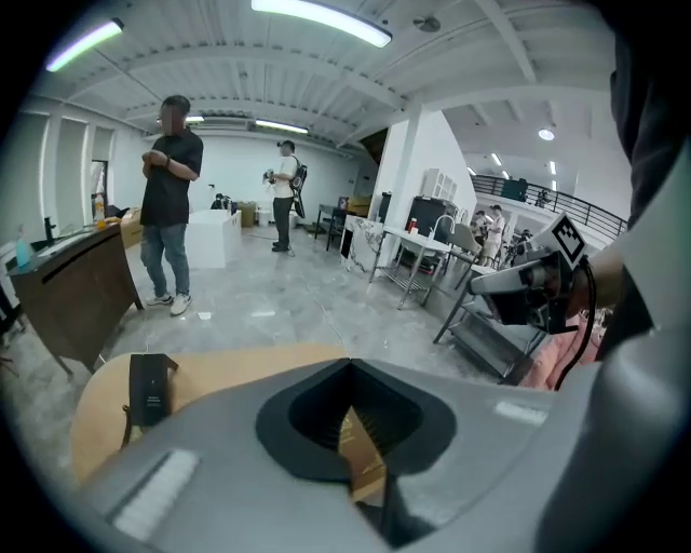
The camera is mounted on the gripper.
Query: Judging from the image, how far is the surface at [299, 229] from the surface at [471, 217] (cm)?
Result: approximately 528.5 centimetres
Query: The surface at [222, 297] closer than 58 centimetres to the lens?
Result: no
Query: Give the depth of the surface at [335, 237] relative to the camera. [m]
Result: approximately 3.930 metres
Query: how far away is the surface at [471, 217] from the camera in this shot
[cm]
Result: approximately 419.0 centimetres
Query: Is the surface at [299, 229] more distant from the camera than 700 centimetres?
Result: no
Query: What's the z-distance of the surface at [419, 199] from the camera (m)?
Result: approximately 1.984 metres
